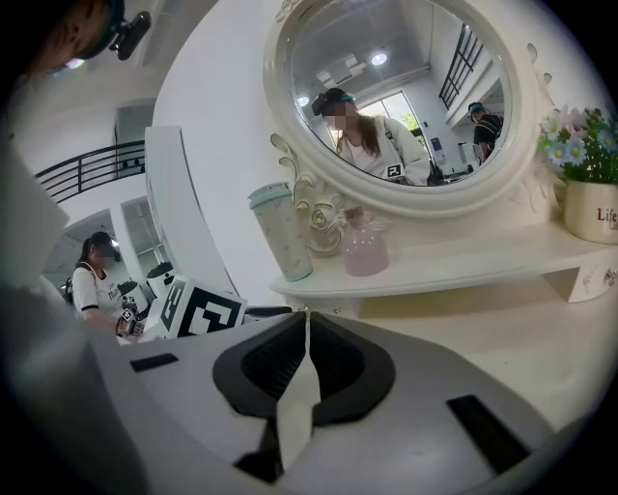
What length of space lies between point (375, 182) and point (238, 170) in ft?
1.495

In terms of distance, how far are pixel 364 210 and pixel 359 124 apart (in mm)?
164

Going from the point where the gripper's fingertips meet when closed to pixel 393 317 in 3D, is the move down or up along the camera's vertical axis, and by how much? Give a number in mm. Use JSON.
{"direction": "down", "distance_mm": 75}

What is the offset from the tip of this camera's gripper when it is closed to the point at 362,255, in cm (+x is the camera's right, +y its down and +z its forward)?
(8.7, -3.5, 10.9)

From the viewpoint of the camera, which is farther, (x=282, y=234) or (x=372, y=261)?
(x=282, y=234)

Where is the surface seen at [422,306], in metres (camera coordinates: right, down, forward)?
(0.197, 0.111, 0.207)

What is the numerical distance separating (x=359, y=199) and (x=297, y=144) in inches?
6.68

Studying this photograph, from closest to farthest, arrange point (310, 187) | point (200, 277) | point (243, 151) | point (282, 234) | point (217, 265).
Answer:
point (282, 234) < point (310, 187) < point (243, 151) < point (200, 277) < point (217, 265)

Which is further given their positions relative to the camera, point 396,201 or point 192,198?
point 192,198

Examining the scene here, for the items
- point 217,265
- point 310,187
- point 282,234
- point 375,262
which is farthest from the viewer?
point 217,265

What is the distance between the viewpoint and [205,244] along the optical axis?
30.36 inches

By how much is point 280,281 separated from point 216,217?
23.70 inches

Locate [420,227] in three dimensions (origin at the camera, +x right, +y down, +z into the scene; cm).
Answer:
(19.5, -2.8, 22.2)

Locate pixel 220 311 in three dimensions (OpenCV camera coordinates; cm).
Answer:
(-8.9, 6.8, 12.5)

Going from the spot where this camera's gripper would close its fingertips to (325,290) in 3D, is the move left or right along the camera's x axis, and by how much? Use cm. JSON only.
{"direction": "right", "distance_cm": 3.1}

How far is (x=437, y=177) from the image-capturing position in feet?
0.599

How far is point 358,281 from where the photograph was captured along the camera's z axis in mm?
210

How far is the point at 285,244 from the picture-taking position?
262 mm

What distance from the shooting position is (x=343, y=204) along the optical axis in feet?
0.925

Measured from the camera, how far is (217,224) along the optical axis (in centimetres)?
70.0

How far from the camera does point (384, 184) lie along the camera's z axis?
0.723 ft

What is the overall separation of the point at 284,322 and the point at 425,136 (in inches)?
12.75

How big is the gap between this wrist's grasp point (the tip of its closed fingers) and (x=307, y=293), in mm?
130

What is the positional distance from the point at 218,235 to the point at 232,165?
42.6cm

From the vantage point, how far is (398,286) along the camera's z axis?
16.6 centimetres

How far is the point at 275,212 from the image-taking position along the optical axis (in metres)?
0.248

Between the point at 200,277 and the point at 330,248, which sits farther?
the point at 200,277
